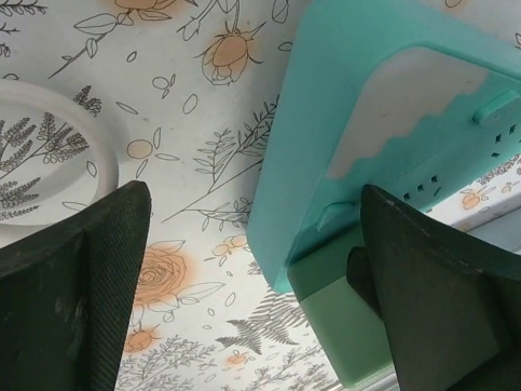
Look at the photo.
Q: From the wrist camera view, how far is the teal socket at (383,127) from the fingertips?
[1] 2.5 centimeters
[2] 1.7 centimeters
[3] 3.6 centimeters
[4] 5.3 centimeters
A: 4
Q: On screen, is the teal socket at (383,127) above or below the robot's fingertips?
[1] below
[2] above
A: 2
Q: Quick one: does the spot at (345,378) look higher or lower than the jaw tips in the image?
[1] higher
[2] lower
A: 2
